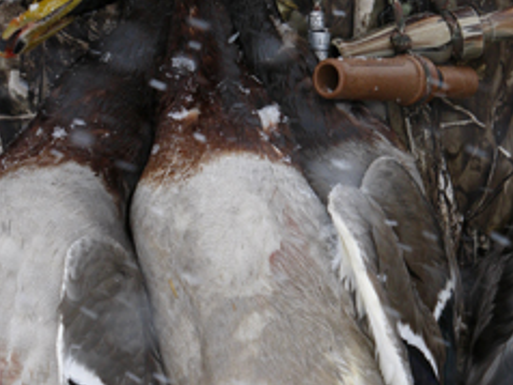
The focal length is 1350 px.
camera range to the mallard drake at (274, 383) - 0.733 metres
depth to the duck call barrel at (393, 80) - 0.821 metres
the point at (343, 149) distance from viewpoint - 0.822 metres
